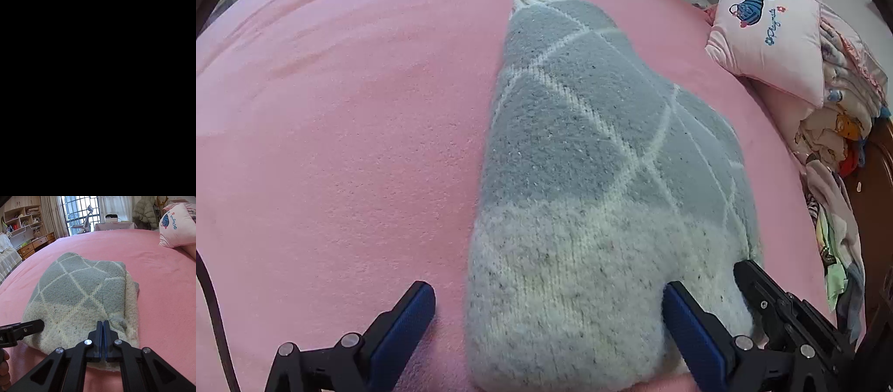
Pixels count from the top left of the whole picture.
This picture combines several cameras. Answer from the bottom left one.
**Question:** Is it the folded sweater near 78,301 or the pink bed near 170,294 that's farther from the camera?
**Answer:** pink bed

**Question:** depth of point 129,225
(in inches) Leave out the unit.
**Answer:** 45.6

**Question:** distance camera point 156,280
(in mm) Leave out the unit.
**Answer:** 226

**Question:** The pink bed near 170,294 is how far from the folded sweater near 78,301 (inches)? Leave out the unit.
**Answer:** 8.6

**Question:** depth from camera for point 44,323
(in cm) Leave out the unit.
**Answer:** 13.2

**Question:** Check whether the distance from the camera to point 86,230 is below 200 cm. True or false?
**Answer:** true

